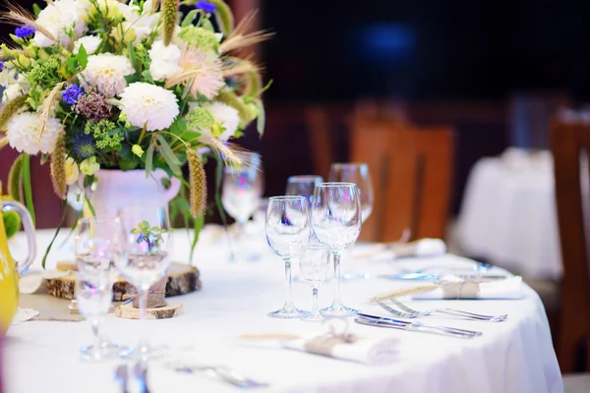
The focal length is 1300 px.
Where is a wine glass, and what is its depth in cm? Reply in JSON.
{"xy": [144, 256], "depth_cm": 185.7}
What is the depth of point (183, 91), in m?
2.12
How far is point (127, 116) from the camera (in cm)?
204.2
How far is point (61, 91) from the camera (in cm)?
207.8
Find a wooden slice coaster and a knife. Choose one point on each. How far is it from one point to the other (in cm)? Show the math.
Wooden slice coaster: at (122, 288), depth ≈ 215.1 cm
Knife: at (413, 326), depth ≈ 192.2 cm
Gap in the image plane ≈ 46.3 cm
Depth gap = 215.1 − 192.2 = 22.9 cm
Total distance = √(gap in the image plane² + depth gap²) = √(46.3² + 22.9²) = 51.7 cm
